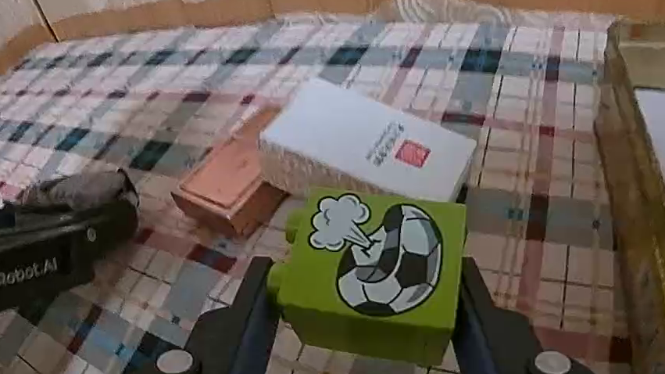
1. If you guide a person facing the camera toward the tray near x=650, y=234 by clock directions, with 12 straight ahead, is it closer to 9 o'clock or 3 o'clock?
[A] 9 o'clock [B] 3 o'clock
[A]
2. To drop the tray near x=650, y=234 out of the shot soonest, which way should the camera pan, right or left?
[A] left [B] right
[A]
